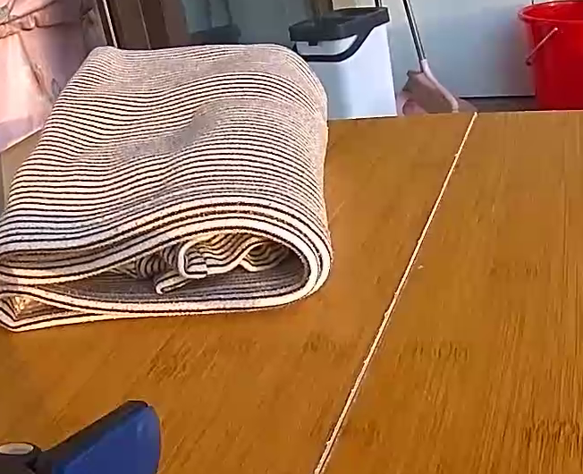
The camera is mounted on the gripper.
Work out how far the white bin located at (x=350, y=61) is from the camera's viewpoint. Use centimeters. about 156.2 centimeters
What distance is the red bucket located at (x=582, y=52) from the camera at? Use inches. about 60.0 inches
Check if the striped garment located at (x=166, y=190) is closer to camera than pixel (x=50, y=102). yes
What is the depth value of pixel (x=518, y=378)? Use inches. about 7.9 inches
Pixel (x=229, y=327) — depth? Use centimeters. about 26.2 centimeters
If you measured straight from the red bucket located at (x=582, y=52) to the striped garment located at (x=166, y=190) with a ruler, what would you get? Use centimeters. about 154.8 centimeters
